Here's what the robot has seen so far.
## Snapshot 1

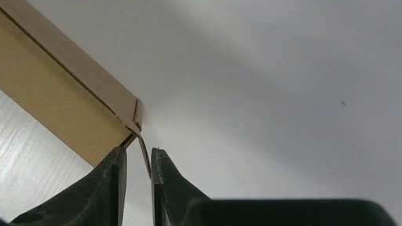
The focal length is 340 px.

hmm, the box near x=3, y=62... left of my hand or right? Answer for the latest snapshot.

Left.

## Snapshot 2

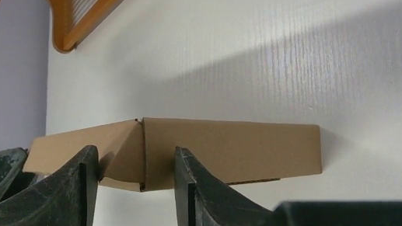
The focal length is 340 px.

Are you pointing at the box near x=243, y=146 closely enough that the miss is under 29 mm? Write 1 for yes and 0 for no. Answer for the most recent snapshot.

0

